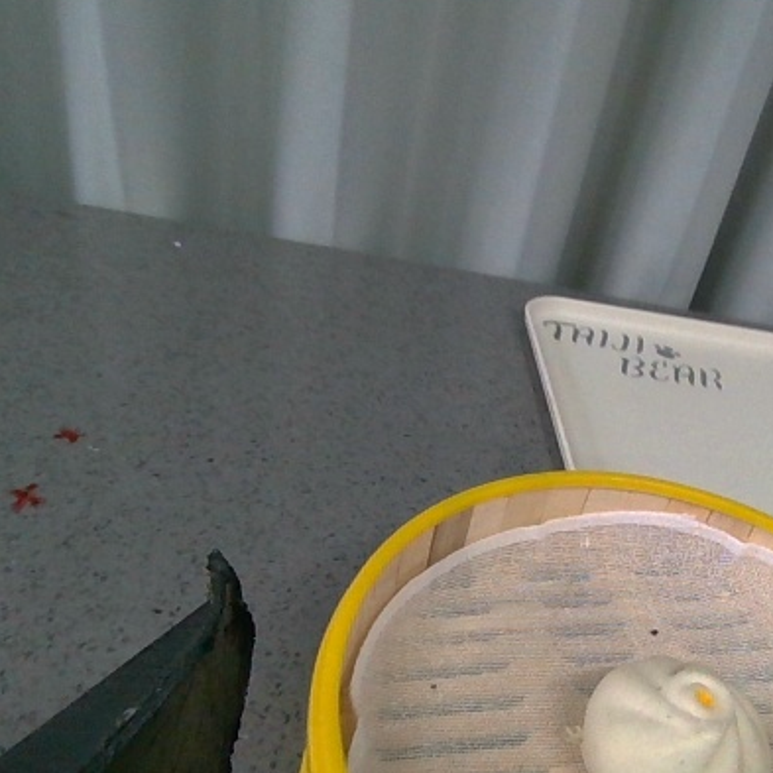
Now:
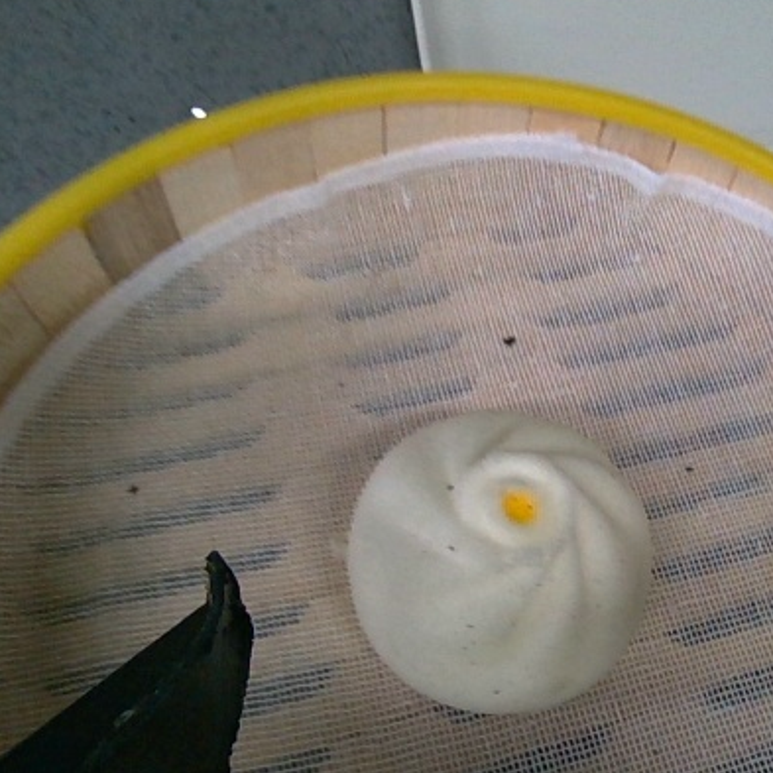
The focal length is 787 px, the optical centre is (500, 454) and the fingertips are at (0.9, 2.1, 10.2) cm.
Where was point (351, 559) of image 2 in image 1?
[585, 738]
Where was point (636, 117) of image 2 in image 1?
[731, 509]
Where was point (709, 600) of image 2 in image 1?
out of view
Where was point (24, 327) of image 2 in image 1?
[391, 580]
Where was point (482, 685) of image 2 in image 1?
out of view
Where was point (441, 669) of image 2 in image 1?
out of view
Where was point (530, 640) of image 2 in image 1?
out of view
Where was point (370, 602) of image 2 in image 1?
[603, 761]
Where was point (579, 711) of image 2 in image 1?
out of view
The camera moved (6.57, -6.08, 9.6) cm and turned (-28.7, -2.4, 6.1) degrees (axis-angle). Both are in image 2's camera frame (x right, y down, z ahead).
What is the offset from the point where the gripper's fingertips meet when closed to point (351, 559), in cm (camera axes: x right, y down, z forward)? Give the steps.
Same point in image 1: (585, 738)
Lens distortion: small
Corrected for the turn = (585, 738) rotated by (28.7, 2.4, -6.1) degrees = (622, 321)
Disparity in x = 622 − 351 = 271 px
Pixels from centre = 622 − 500 = 122 px
Depth = (focal length × move right − pixels from centre × move ahead) ÷ disparity = (787 × 6.57 − 122 × 9.6) ÷ 271 = (5170.59 − 1171.2) ÷ 271 = 3999.39 ÷ 271 = 14.8 cm
Right of the camera = (x − centre x) × depth ÷ focal length = (351 − 500) × 14.8 ÷ 787 = -2.8 cm
Down from the camera = (y − centre y) × depth ÷ focal length = (559 − 454) × 14.8 ÷ 787 = 2.0 cm
Offset = (right, down, depth) − fingertips = (-2.8, 2.0, 14.8) − (0.9, 2.1, 10.2) = (-3.7, -0.1, 4.6) cm
Between the fingers? no
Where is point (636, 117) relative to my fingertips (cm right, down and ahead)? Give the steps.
Same point in image 1: (731, 509)
Lens distortion: small
Corrected for the turn = (731, 509) rotated by (28.7, 2.4, -6.1) degrees = (777, 59)
Disparity in x = 777 − 636 = 141 px
Pixels from centre = 777 − 500 = 277 px
Depth = (focal length × move right − pixels from centre × move ahead) ÷ disparity = (787 × 6.57 − 277 × 9.6) ÷ 141 = (5170.59 − 2659.2) ÷ 141 = 2511.39 ÷ 141 = 17.8 cm
Right of the camera = (x − centre x) × depth ÷ focal length = (636 − 500) × 17.8 ÷ 787 = 3.1 cm
Down from the camera = (y − centre y) × depth ÷ focal length = (117 − 454) × 17.8 ÷ 787 = -7.6 cm
Offset = (right, down, depth) − fingertips = (3.1, -7.6, 17.8) − (0.9, 2.1, 10.2) = (2.2, -9.7, 7.6) cm
Between the fingers? no
